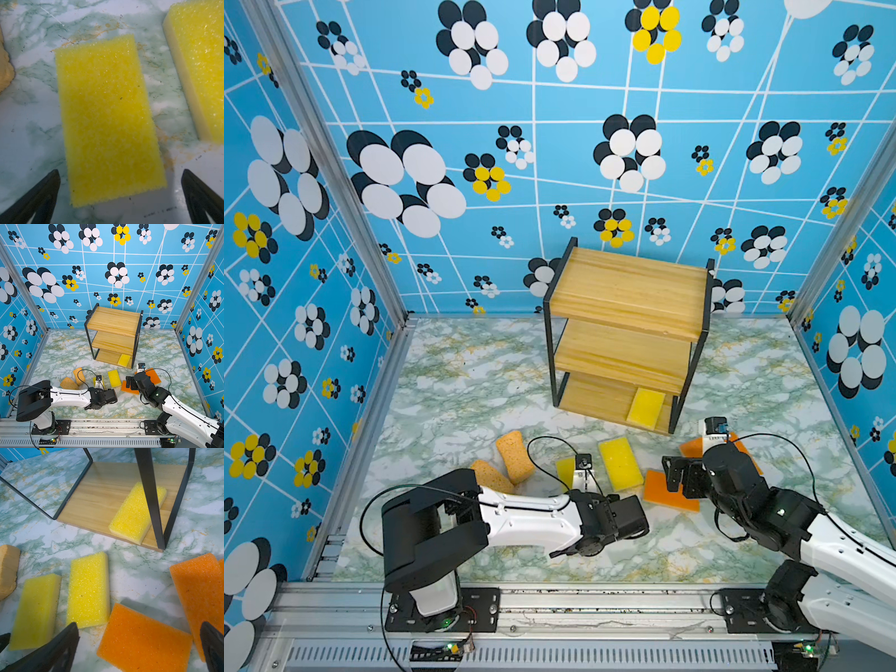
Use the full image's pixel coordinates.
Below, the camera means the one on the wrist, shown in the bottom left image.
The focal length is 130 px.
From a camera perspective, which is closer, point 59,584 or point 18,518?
point 59,584

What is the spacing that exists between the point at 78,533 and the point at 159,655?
275 millimetres

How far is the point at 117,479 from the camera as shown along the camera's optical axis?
1.030 ft

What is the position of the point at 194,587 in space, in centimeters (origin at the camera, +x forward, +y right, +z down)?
(15.5, 11.4, 3.6)

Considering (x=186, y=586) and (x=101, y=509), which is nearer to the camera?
(x=186, y=586)

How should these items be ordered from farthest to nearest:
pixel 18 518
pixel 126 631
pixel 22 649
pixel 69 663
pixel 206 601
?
pixel 18 518
pixel 22 649
pixel 126 631
pixel 206 601
pixel 69 663

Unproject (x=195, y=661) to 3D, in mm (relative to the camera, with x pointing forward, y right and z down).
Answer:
(147, 107, 124)

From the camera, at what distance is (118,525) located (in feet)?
0.771

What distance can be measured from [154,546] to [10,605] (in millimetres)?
327

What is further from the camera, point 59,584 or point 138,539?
point 59,584

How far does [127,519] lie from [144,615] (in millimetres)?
157

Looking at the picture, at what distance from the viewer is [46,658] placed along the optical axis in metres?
0.076

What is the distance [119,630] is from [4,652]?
9.38 inches

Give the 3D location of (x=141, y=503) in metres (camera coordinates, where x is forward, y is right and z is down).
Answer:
(0.230, 0.058, -0.101)

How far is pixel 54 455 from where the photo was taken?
1.727ft

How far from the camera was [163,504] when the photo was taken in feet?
0.763

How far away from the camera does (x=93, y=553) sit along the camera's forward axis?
10.98 inches

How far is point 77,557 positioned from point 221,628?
0.894 ft

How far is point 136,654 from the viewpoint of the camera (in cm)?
16.5

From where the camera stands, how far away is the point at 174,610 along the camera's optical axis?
0.175 meters

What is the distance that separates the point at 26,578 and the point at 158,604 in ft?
0.987

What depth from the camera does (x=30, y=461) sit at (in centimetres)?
58.1

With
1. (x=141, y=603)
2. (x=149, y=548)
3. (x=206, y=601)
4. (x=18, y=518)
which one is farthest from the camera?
(x=18, y=518)
